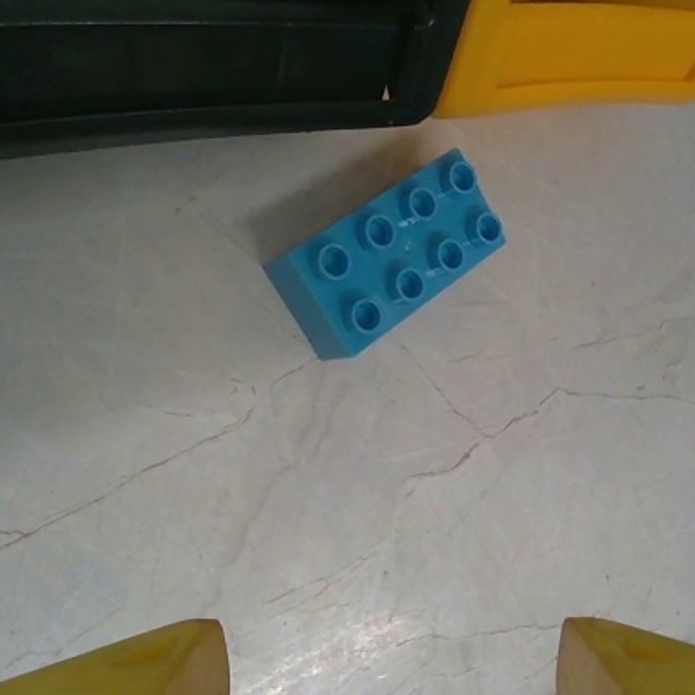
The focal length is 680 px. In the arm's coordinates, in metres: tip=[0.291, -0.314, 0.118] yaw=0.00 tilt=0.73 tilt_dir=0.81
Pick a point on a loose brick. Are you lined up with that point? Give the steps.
Loose brick: at (393, 258)
Going straight down, the gripper lands at: (192, 553)
Gap right in the picture ≈ 0.047 m
Gap up in the picture ≈ 0.078 m
Picture right, in the arm's axes = (cos(yaw), sin(yaw)) = (cos(0.00), sin(0.00)) = (1.000, 0.000)
Picture up, in the arm's axes = (-sin(yaw), cos(yaw)) = (0.000, 1.000)
Move = gap right × picture right + gap up × picture up = 0.047 × (1.000, 0.000) + 0.078 × (0.000, 1.000) = (0.047, 0.078) m
Goal = tip + move = (0.291, -0.314) + (0.047, 0.078) = (0.338, -0.236) m
Length of the move = √(0.047² + 0.078²) = 0.091 m
Lined up (within 0.02 m)? 0.091 ≥ 0.02, so no
